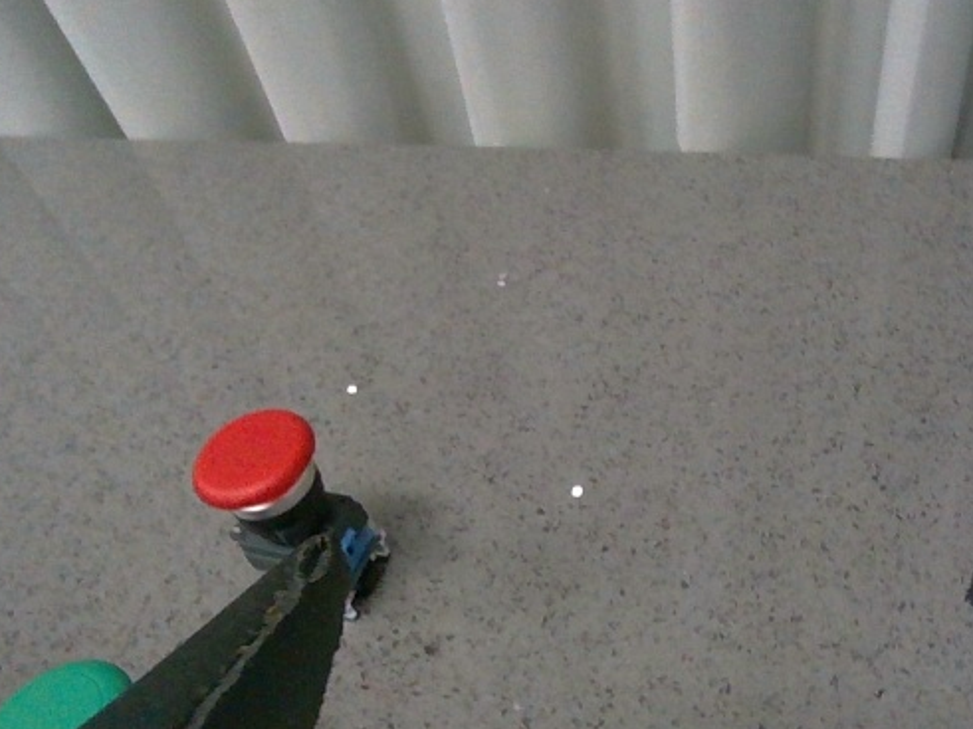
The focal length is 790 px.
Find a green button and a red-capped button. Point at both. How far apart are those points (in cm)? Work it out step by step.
Green button: at (60, 700), depth ≈ 19.0 cm
Red-capped button: at (258, 456), depth ≈ 24.4 cm
Gap across the image ≈ 6.0 cm
Depth gap = 24.4 − 19.0 = 5.4 cm
Total distance = √(gap across the image² + depth gap²) = √(6.0² + 5.4²) = 8.1 cm
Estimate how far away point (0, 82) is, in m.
0.63
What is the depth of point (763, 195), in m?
0.45
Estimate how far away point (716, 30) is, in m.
0.45
